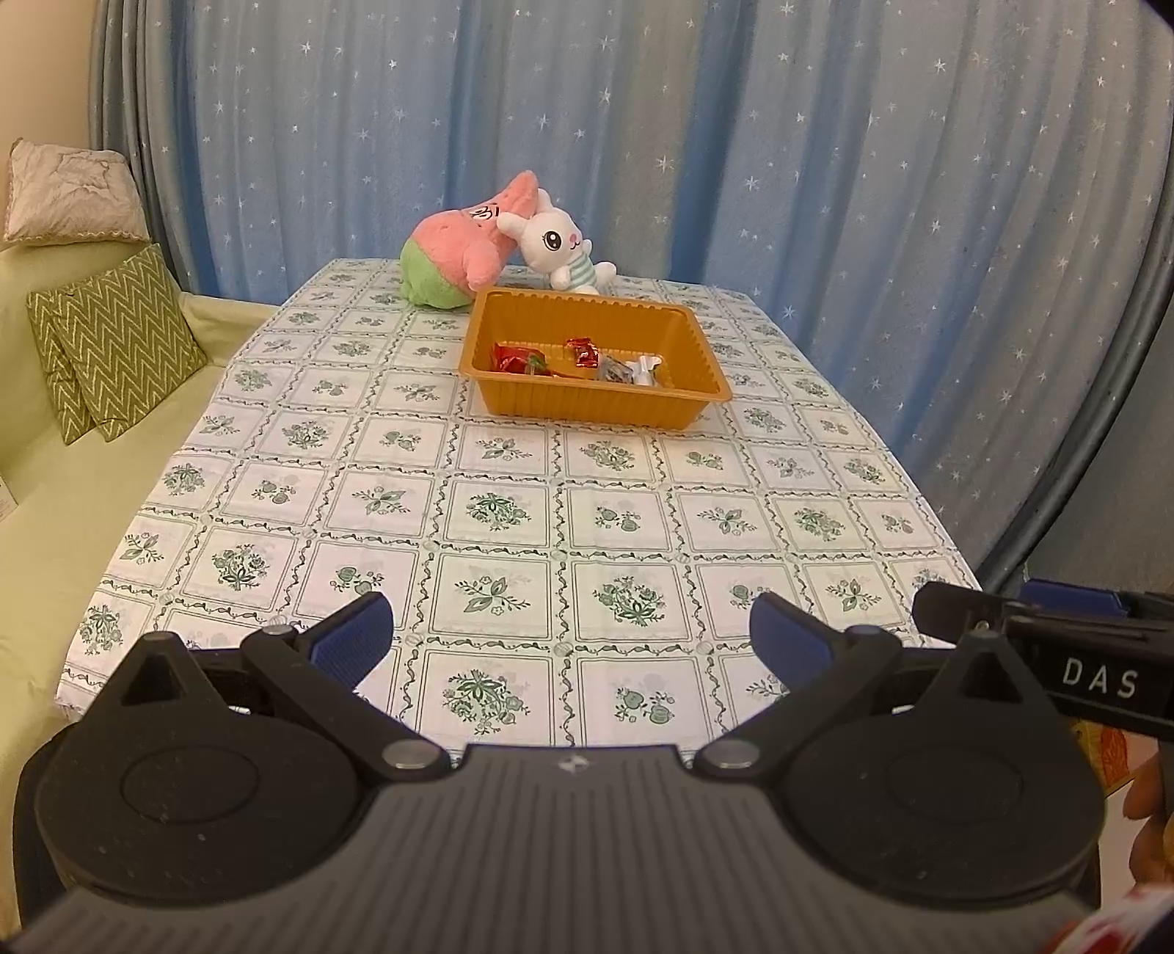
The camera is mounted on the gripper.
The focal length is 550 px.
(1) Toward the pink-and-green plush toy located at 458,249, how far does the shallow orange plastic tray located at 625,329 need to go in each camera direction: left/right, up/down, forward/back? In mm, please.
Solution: left by 220, then up by 117, then forward by 3
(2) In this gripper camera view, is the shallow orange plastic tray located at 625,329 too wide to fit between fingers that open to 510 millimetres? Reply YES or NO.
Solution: NO
